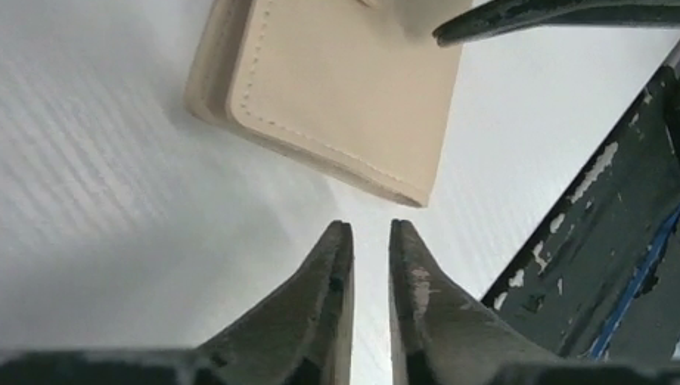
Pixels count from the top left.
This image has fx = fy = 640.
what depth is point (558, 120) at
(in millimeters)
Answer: Maybe 254 mm.
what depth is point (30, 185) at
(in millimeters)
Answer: Maybe 132 mm.
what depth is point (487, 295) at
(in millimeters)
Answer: Maybe 225 mm.
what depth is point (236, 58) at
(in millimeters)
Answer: Maybe 150 mm.
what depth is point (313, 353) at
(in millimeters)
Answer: Maybe 79 mm.
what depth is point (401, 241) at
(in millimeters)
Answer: Maybe 128 mm.
